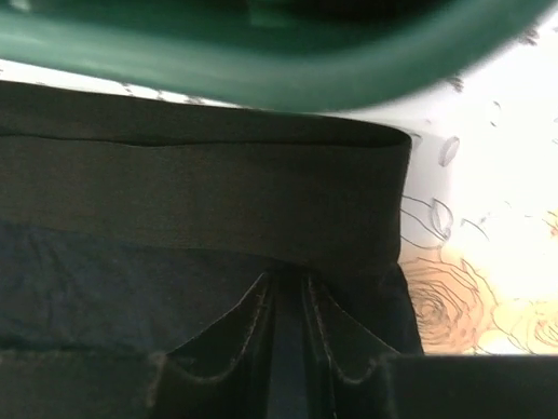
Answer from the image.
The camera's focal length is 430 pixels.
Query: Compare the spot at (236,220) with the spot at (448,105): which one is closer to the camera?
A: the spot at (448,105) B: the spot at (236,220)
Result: A
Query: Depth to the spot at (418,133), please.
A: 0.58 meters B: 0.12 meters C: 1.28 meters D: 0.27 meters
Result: B
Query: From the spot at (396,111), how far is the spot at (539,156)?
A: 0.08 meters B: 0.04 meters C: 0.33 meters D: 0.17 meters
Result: B
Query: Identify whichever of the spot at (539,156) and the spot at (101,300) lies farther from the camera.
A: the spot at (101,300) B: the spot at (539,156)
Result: A
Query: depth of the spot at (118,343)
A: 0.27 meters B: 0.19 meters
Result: B
